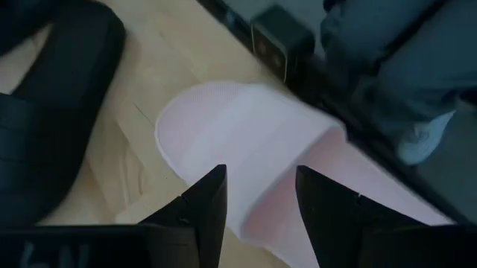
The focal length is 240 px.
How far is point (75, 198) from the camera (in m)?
0.24
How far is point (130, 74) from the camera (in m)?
0.27
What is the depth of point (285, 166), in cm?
14.2
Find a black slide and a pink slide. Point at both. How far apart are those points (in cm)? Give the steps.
Black slide: pixel (48, 110), depth ≈ 21.5 cm
Pink slide: pixel (232, 123), depth ≈ 16.6 cm
Difference across the image ≈ 16.8 cm
Depth difference = 21.5 − 16.6 = 4.9 cm
Straight-line distance = √(difference across the image² + depth difference²) = √(16.8² + 4.9²) = 17.5 cm
